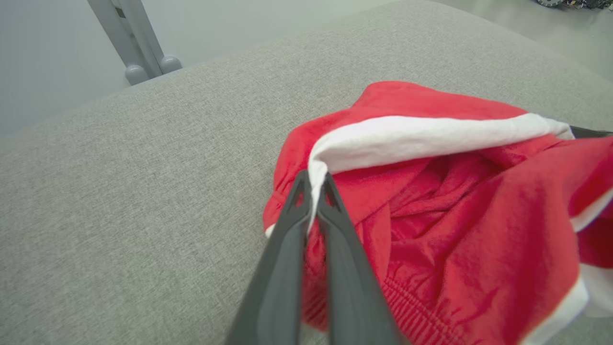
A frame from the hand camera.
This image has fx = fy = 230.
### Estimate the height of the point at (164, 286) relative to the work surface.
0 mm

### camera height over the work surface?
141 mm

